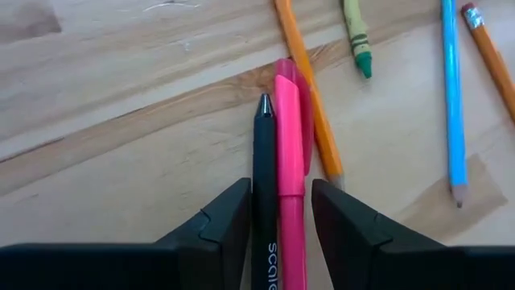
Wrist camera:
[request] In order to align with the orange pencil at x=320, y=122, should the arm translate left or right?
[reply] right
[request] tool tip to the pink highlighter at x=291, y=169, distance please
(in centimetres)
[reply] 2.1
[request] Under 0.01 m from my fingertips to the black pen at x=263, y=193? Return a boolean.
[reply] False
